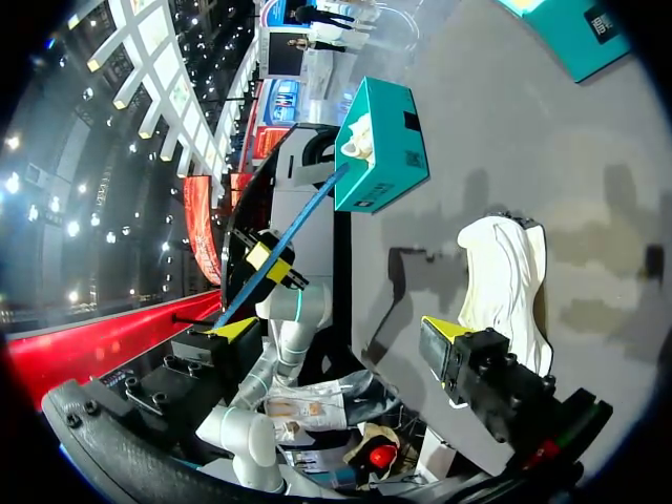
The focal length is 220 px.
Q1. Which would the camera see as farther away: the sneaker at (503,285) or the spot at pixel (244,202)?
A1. The spot at pixel (244,202)

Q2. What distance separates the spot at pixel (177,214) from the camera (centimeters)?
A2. 527.5 cm

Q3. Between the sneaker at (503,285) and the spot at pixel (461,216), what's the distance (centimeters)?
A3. 21.5 cm

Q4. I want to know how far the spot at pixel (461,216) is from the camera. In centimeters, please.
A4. 37.6 cm

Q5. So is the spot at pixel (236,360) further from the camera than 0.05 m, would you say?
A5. Yes

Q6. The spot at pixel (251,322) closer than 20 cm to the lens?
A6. Yes

